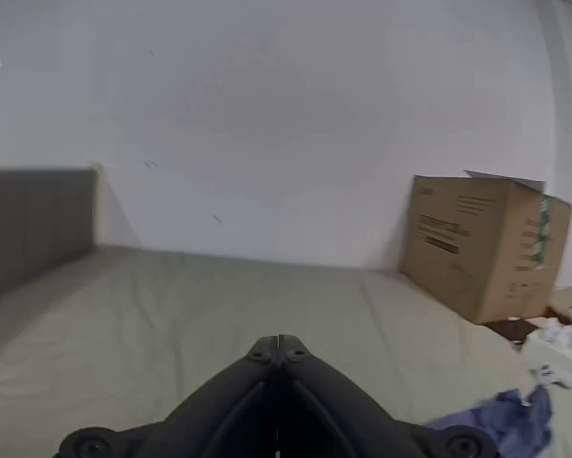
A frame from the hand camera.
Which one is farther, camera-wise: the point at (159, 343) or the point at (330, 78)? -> the point at (330, 78)
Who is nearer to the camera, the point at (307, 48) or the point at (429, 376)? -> the point at (429, 376)
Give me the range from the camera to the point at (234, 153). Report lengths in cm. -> 112.8 centimeters
